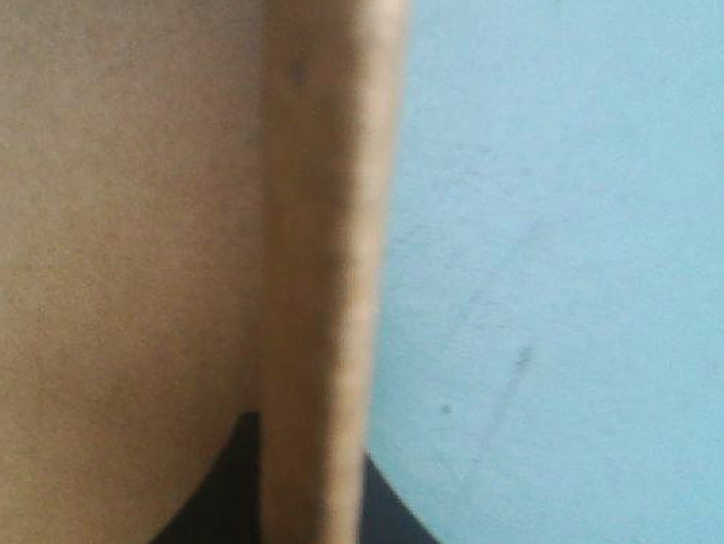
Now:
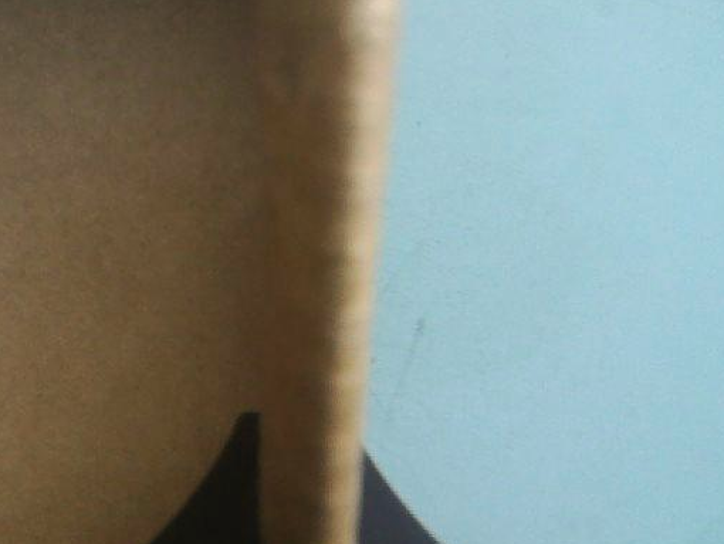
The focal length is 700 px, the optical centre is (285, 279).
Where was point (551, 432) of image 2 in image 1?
[715, 529]
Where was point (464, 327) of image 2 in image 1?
[599, 364]
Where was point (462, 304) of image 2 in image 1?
[599, 327]
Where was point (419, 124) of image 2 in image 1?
[559, 3]
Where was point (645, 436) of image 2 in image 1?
out of view
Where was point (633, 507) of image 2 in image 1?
out of view
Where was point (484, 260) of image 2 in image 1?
[645, 253]
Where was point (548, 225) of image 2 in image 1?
out of view
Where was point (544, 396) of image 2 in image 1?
[712, 476]
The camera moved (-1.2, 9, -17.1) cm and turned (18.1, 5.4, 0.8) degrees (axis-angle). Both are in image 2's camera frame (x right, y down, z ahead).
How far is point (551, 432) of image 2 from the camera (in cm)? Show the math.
Match in image 1: (715, 529)
Lens distortion: small
With the camera's turn undone = (715, 529) rotated by (-18.1, -5.4, -0.8) degrees = (701, 789)
Shift in y = 789 - 432 = 357 px
Pixels from centre = 789 - 279 = 510 px
Depth = (focal length × move down - pixels from centre × move ahead) / shift = (700 × 9 - 510 × (-17.1)) / 357 = (6300 - (-8721)) / 357 = 15021 / 357 = 42.1 cm
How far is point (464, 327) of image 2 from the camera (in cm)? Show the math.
Match in image 1: (599, 364)
Lens distortion: small
With the camera's turn undone = (599, 364) rotated by (-18.1, -5.4, -0.8) degrees = (550, 593)
Shift in y = 593 - 327 = 266 px
Pixels from centre = 593 - 279 = 314 px
Depth = (focal length × move down - pixels from centre × move ahead) / shift = (700 × 9 - 314 × (-17.1)) / 266 = (6300 - (-5369.4)) / 266 = 11669.4 / 266 = 43.9 cm
